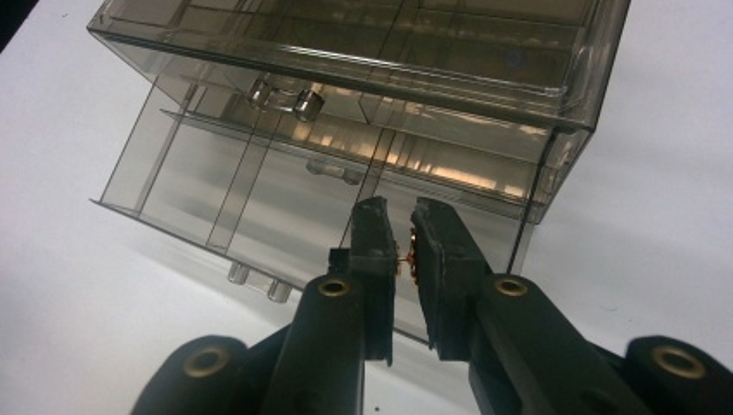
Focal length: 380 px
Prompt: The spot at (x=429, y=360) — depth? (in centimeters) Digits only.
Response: 19.5

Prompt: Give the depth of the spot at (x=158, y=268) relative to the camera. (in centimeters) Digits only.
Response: 25.7

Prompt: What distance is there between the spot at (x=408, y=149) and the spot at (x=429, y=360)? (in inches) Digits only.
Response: 4.8

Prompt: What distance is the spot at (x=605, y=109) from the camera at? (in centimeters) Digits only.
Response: 21.1

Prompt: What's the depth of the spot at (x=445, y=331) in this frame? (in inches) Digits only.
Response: 2.9

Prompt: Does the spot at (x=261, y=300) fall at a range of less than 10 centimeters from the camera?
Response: no

